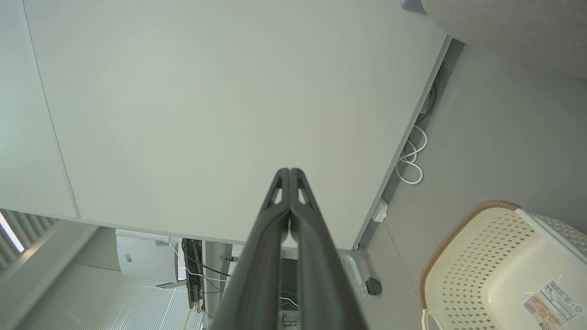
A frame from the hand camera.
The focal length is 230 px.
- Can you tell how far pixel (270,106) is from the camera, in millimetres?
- 692 millimetres
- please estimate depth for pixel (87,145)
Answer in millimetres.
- 731 millimetres
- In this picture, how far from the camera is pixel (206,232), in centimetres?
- 94.3 centimetres
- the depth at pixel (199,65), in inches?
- 24.7 inches
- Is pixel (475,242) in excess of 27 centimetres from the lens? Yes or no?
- yes
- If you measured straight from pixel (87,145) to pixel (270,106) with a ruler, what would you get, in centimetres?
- 63.6 centimetres
